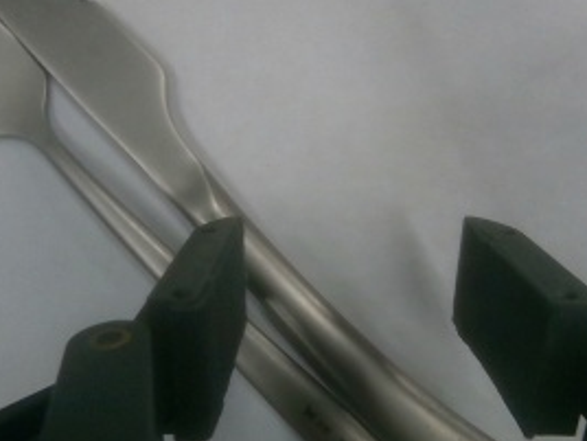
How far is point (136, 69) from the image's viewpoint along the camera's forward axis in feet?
0.388

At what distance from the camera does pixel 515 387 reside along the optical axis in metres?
0.074

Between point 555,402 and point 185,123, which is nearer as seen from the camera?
point 555,402

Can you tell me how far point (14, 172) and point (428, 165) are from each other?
10.4 cm

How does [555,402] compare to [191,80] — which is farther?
[191,80]

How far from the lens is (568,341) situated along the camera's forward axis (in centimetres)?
6.5

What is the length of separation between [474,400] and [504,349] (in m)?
0.051

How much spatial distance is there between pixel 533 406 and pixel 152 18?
0.119m

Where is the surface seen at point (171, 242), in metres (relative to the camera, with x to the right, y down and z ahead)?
(-0.030, 0.005, 0.120)

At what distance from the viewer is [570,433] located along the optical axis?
0.069 meters

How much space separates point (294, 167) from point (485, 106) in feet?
0.176

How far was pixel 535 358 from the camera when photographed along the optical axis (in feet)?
0.224

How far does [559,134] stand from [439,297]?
0.180 ft

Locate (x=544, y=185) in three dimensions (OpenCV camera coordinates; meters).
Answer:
(0.067, -0.009, 0.125)

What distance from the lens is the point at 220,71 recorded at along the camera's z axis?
12.2cm

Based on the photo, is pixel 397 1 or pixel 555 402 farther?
pixel 397 1

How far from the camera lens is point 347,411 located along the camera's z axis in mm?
116

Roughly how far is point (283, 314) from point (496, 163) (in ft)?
0.224

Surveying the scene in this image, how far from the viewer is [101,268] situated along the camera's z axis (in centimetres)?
11.9

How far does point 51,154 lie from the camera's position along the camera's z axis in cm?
11.8

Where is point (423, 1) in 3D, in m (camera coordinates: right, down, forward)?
(0.035, -0.059, 0.126)
